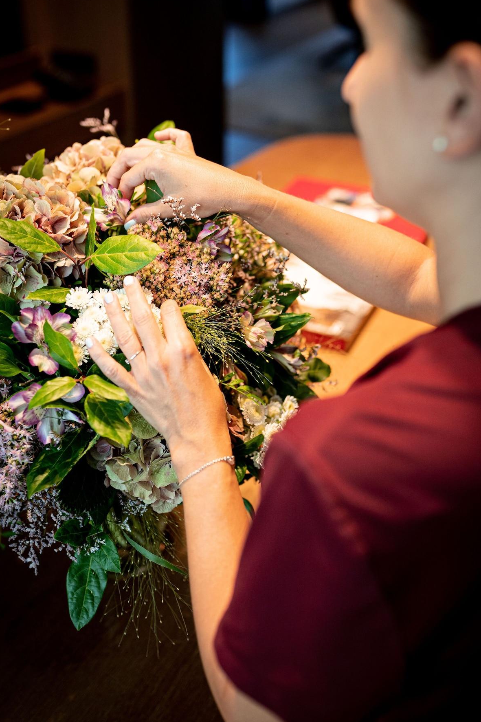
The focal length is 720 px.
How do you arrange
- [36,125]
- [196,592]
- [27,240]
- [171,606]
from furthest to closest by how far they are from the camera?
[36,125]
[171,606]
[27,240]
[196,592]

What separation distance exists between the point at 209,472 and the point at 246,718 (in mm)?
215

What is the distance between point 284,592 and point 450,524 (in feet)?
0.43

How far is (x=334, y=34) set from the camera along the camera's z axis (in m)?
7.43

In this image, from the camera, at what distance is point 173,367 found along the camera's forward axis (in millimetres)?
719

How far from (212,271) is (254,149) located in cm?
415

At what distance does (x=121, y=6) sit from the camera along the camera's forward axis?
327 centimetres

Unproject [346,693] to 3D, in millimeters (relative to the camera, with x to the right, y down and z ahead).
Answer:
(79, 246, 540)

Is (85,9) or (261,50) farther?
(261,50)

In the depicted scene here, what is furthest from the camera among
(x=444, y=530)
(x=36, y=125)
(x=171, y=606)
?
(x=36, y=125)

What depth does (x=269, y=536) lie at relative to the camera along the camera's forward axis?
0.54 meters

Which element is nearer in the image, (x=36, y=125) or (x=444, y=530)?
(x=444, y=530)

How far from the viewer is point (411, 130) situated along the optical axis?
1.78 ft

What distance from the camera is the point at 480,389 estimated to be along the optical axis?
52 cm

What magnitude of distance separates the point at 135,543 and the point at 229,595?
24 centimetres

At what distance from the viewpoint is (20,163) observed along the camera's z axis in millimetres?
3034

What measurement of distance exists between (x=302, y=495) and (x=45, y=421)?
0.37 meters

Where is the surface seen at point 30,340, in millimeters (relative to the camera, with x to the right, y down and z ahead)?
(-228, -22, 784)

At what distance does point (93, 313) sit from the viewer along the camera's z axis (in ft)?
2.56

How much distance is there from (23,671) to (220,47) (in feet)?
11.4

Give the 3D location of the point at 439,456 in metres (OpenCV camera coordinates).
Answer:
(0.14, 0.07, 0.51)

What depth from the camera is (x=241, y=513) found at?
2.30 feet

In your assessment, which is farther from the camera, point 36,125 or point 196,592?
point 36,125
